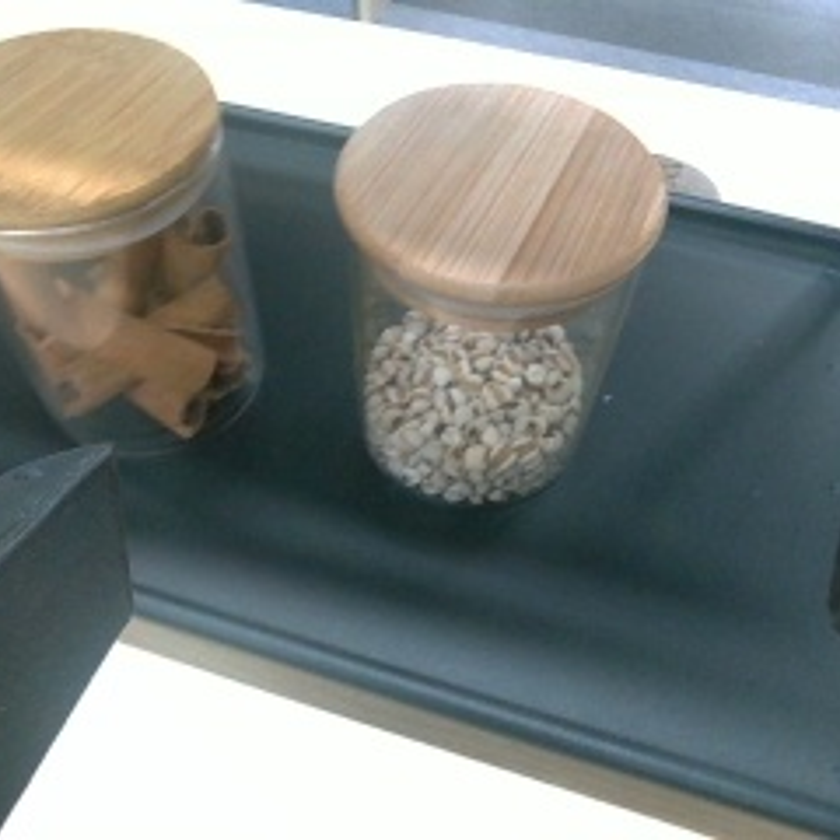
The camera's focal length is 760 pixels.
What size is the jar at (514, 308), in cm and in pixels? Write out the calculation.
Actual size ~ 10.1 cm
Endpoints: (489, 85), (535, 488)
Size in pixels = sqrt((535 - 489)**2 + (488 - 85)**2) = 406 px
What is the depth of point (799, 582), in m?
0.198
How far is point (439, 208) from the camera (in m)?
0.150
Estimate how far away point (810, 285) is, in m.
0.262
